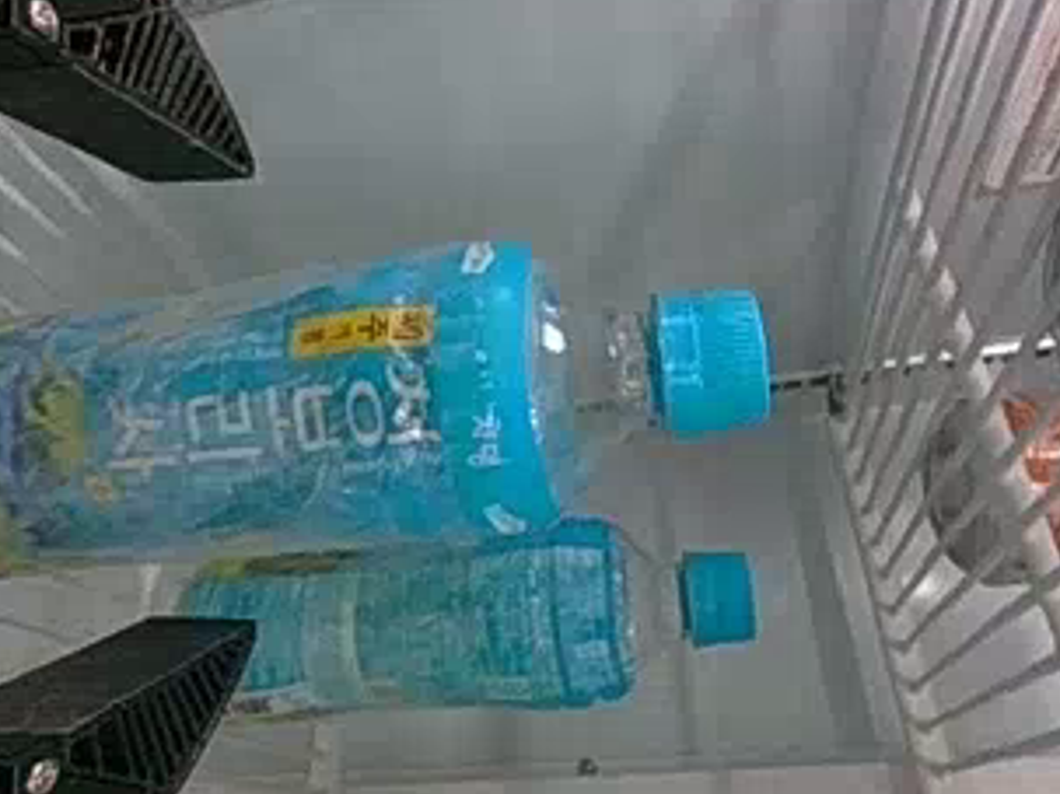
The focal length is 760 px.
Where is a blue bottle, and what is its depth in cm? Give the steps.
Location: (379, 403)
Edges: (318, 280), (340, 542)
Size in the image = √((340 - 318)² + (542 - 280)²) = 263 px
True size ≈ 5.6 cm
Distance = focal length · true size / size in the image = 760 · 5.6 / 263 = 16.2 cm
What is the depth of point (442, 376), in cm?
14.5
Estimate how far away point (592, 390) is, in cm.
16.5
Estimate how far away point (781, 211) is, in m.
0.31
